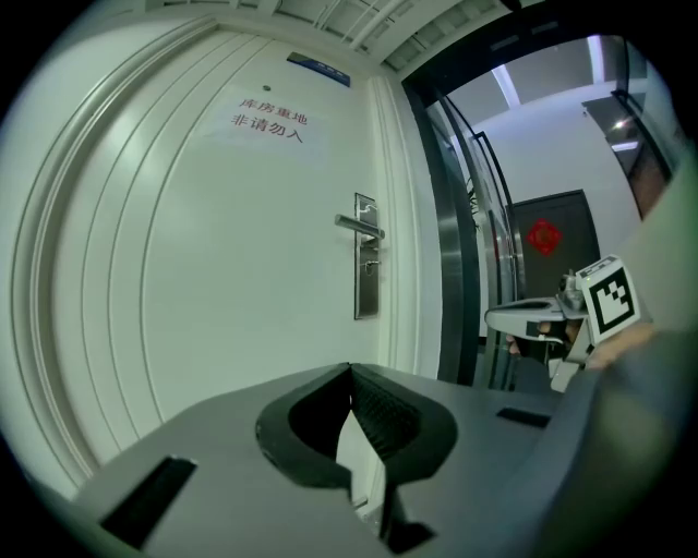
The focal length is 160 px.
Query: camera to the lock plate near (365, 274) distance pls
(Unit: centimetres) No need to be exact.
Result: 41 cm
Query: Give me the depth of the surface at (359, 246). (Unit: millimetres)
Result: 408 mm
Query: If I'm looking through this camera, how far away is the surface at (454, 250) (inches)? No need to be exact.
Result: 22 in
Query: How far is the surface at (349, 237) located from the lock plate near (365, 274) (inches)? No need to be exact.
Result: 4 in
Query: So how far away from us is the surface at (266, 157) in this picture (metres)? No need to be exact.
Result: 0.30 m
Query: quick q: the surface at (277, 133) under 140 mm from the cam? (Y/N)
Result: N
